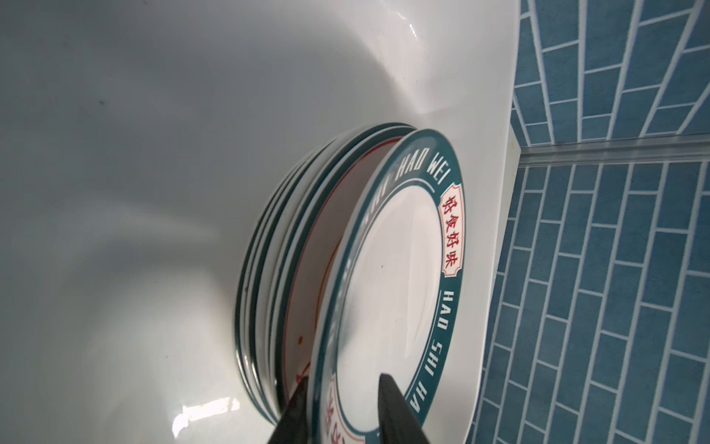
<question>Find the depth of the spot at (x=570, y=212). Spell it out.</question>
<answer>fifty-three centimetres</answer>
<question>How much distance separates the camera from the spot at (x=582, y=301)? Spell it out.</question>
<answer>fifty centimetres</answer>
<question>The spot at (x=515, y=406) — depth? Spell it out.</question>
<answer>fifty-five centimetres</answer>
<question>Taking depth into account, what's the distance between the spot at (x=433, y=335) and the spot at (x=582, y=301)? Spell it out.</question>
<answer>fifty-one centimetres</answer>
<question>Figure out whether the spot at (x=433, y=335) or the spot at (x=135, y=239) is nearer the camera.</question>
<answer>the spot at (x=135, y=239)</answer>
